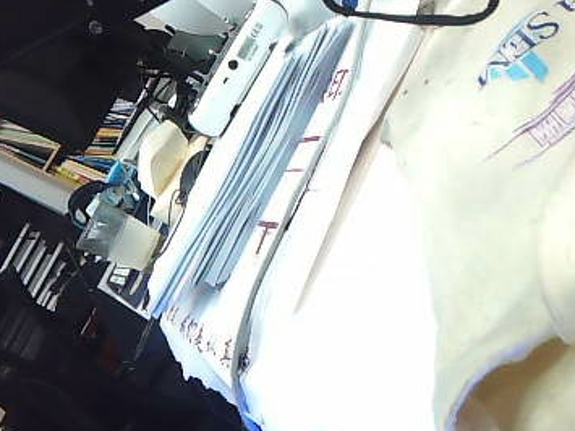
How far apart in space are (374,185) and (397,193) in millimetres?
43

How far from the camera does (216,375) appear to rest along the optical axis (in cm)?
67.5

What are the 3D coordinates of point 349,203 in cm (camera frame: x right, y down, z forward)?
(5.0, -1.0, 59.7)

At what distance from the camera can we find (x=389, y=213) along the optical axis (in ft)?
1.713

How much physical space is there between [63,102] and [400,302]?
818 millimetres

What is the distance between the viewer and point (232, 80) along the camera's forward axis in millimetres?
821

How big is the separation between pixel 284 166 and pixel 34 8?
43.5cm

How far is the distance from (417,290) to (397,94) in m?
0.196

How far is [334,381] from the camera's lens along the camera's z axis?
1.589 ft

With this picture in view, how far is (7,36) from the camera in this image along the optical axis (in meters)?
0.316

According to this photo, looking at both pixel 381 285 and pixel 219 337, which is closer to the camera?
pixel 381 285

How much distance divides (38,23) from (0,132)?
98.91 inches

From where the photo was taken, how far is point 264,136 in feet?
2.389

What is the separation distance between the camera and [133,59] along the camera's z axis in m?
1.165

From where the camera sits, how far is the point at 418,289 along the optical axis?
43.8 centimetres

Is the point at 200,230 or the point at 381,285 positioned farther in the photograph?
the point at 200,230

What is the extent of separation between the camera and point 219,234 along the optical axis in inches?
28.75

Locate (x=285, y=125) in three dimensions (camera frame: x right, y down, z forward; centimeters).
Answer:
(-0.2, -8.9, 72.8)

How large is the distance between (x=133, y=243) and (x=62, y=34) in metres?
0.997

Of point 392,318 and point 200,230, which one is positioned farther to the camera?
point 200,230

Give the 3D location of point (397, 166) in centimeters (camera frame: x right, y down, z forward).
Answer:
(8.1, -3.6, 53.6)
